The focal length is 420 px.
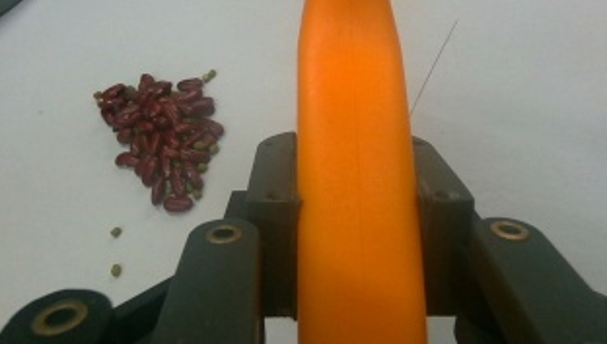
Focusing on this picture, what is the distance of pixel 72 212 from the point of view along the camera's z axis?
8.68 inches

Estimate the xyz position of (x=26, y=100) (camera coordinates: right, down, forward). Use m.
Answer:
(-0.184, -0.048, 0.282)

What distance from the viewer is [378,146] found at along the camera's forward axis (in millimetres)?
68

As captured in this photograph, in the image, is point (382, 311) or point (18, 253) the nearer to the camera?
point (382, 311)

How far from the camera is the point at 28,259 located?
211 mm

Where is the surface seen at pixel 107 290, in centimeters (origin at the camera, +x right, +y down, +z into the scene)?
(-8.8, 5.4, 19.1)

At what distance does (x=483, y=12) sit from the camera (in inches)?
8.94

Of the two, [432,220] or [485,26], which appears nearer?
[432,220]

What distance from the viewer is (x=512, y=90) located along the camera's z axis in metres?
0.197

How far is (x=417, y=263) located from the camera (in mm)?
72

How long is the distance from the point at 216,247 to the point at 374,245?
0.084ft

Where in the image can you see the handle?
(357,181)

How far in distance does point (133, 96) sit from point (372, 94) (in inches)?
8.63

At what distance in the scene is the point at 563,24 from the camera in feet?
0.691

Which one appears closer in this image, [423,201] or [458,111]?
[423,201]

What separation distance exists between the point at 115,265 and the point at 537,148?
19.6 centimetres

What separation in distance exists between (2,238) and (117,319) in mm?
207

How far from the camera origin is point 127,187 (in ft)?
0.724
